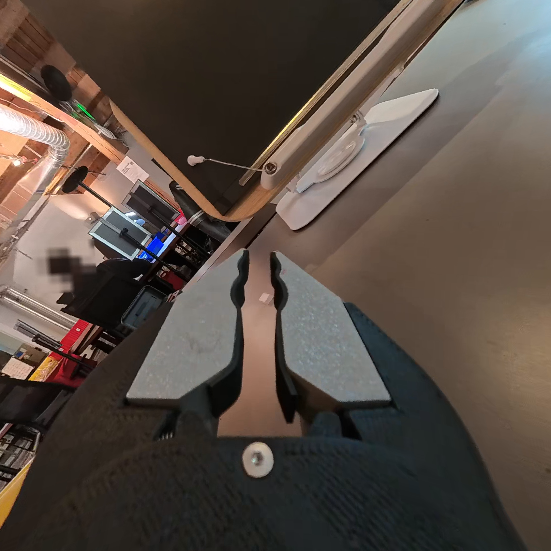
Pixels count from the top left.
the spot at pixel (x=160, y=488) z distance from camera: 4.5 cm.
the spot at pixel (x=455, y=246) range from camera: 16.8 cm.
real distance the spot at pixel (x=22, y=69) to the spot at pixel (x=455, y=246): 560.6 cm.
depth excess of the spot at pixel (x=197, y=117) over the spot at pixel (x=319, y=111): 3.7 cm.
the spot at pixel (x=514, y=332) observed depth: 12.0 cm.
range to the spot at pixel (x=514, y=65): 24.2 cm.
